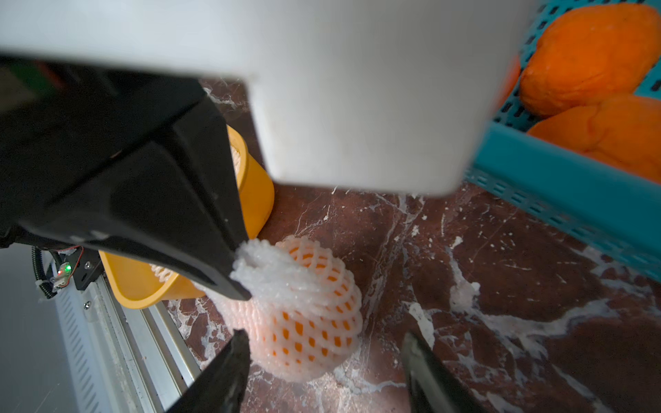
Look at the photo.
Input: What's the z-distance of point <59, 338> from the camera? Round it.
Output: 12 inches
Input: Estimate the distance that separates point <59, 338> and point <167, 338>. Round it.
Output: 8 inches
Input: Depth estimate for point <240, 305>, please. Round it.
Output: 4 inches
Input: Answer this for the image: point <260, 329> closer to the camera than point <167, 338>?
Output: Yes
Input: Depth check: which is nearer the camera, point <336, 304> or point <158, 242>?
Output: Point <158, 242>
